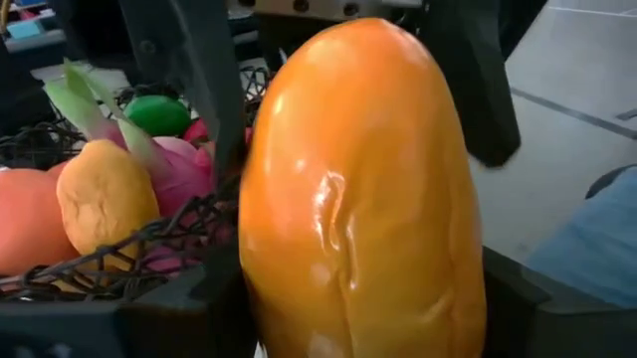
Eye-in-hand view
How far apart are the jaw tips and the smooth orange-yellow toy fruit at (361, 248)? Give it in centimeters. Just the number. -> 3.7
